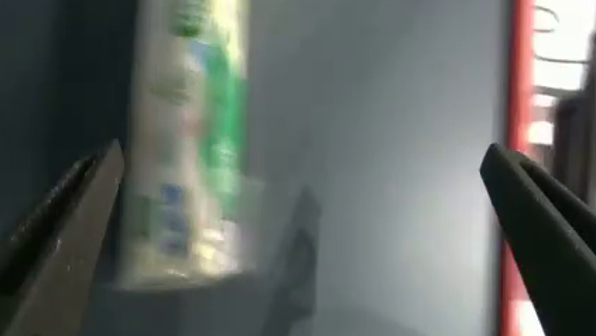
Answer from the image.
the spot at pixel [150, 329] range from camera = 21.0 cm
the spot at pixel [89, 127] camera distance = 24.2 cm
straight-line distance the spot at pixel [469, 177] to the spot at pixel [263, 244] = 10.6 cm
the spot at pixel [263, 244] distance to camera = 22.0 cm
lens-to-spot at pixel [280, 302] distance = 21.5 cm
3D dist the spot at pixel [541, 81] to the spot at pixel [150, 329] = 23.0 cm
viewer distance to the spot at pixel [469, 177] = 23.2 cm
